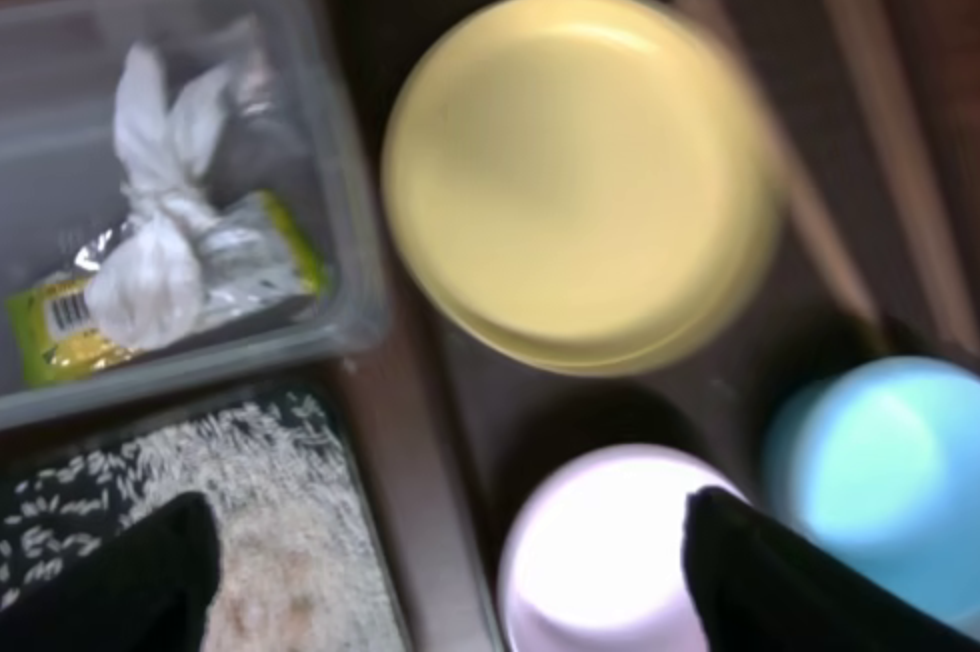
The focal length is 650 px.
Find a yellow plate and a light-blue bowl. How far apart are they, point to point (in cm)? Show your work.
Yellow plate: pixel (581, 183), depth ≈ 32.9 cm
Light-blue bowl: pixel (913, 481), depth ≈ 32.8 cm
Gap across the image ≈ 22.8 cm
Depth gap = 32.9 - 32.8 = 0.1 cm
Straight-line distance = √(gap across the image² + depth gap²) = √(22.8² + 0.1²) = 22.8 cm
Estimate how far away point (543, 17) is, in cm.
32.0
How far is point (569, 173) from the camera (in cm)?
32.9
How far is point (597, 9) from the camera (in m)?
0.320
